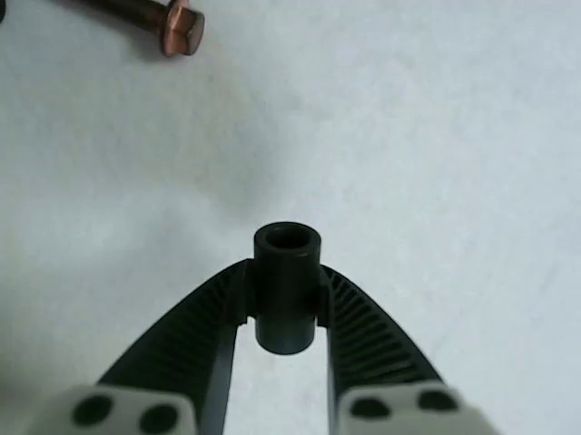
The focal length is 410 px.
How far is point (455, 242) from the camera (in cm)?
17.3
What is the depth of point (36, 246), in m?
0.147
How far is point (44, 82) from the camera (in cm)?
13.9
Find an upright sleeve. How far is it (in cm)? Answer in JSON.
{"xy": [288, 257], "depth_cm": 11.1}
